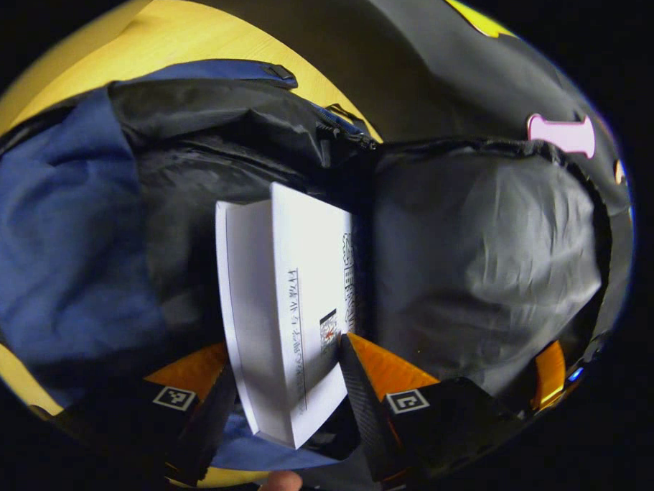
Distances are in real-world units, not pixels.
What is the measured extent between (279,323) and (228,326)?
0.026 meters

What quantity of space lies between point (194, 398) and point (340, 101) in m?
0.466

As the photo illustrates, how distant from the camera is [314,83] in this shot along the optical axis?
26.7cm

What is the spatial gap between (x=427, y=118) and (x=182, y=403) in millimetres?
524

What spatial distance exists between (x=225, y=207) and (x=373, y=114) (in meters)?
0.440

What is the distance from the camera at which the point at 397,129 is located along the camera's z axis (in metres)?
0.413

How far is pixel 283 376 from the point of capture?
0.080 meters

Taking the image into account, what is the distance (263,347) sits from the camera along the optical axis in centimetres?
8.2

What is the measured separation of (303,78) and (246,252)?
31.8 cm

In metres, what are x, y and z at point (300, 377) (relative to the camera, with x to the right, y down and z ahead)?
(-0.011, 0.071, 0.090)

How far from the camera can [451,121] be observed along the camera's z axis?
333 mm

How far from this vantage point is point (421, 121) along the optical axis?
366mm

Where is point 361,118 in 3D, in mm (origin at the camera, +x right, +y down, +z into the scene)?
(79, -296, 399)

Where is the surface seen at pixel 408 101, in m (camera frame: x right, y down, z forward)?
(0.159, -0.297, 0.321)

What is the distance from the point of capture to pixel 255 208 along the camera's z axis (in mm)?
80

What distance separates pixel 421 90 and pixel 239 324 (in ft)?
1.463

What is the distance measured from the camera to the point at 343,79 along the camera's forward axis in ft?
0.983

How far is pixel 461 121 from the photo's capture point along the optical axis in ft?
1.055
